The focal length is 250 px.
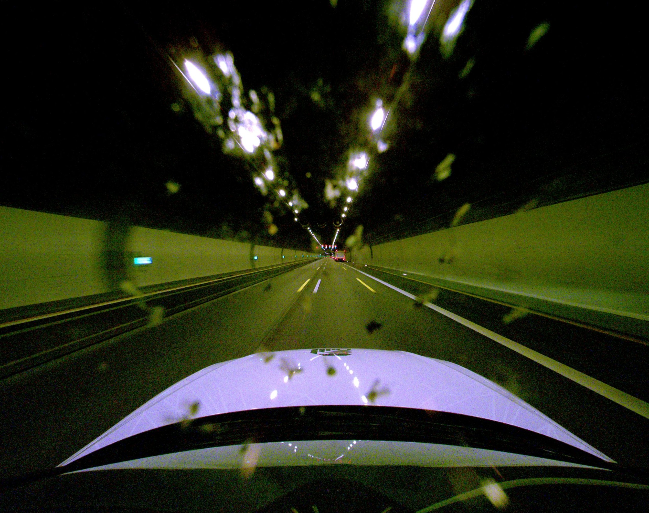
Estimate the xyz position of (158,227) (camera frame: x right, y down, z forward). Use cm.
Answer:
(-923, -158, 1389)

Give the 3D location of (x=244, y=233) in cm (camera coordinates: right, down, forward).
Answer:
(-862, -237, 2659)

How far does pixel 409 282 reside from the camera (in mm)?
13656

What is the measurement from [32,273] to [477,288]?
16.2 metres

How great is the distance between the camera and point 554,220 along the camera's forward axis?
765cm

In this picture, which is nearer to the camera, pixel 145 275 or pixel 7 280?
pixel 7 280

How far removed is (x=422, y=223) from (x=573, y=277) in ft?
34.7

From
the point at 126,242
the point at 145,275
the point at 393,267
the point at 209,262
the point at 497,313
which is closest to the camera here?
the point at 497,313

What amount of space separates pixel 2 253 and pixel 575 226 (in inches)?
660

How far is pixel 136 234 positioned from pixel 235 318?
391 inches

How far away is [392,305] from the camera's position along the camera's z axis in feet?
24.2

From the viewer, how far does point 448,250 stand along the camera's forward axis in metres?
14.8

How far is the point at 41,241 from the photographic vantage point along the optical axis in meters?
8.45

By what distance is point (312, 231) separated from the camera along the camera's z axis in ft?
208

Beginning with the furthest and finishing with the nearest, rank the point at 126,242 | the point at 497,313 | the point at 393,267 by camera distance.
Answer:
the point at 393,267 > the point at 126,242 > the point at 497,313

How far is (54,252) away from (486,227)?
1687cm

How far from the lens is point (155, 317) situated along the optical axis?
242 inches

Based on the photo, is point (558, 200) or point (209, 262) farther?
point (209, 262)

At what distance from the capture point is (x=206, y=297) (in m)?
8.62

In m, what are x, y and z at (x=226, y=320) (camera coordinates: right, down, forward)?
(-2.36, 1.52, 5.99)

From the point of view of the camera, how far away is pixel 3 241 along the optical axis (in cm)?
747

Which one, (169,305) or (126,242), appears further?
(126,242)

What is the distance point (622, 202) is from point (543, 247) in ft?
8.33
